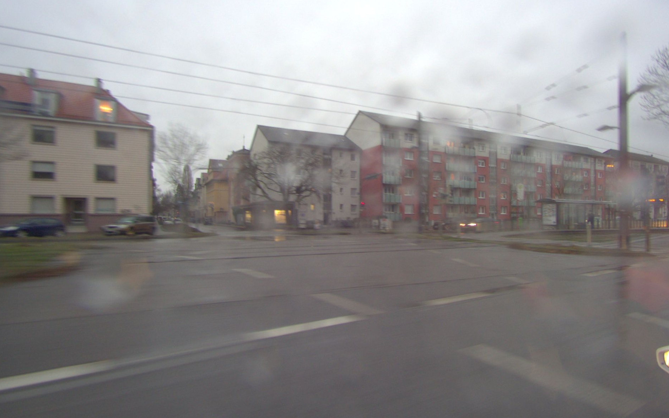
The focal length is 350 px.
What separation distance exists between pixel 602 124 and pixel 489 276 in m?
10.6

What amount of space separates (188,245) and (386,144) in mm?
41797

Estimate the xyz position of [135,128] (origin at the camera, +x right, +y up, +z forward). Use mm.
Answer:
(-19416, 7601, 34234)

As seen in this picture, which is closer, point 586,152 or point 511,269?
point 511,269

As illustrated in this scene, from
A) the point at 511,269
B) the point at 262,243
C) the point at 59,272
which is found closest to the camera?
the point at 59,272

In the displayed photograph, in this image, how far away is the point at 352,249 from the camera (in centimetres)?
1263

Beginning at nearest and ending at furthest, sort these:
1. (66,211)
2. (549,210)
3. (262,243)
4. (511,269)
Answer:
1. (511,269)
2. (262,243)
3. (549,210)
4. (66,211)

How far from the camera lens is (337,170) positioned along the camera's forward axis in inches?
2126

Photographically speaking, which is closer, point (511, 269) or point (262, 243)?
point (511, 269)

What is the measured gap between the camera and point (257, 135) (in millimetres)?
53214

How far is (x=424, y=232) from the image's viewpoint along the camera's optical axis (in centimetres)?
2153

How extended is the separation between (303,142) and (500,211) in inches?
1478

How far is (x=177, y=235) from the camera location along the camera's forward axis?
24943 millimetres

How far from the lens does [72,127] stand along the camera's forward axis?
32.0m

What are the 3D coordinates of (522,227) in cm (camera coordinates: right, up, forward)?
(1585, -146, 2947)

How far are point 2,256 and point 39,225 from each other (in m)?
3.87

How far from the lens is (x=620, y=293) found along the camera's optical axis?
6.59 m

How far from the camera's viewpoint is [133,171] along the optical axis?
3411 cm

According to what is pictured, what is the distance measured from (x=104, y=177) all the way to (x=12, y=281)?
31114 millimetres

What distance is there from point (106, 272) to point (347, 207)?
155 ft

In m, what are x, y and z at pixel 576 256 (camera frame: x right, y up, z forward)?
(8.03, -1.52, 11.57)

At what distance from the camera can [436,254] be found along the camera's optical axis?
11426mm

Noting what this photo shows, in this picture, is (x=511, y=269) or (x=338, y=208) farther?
(x=338, y=208)
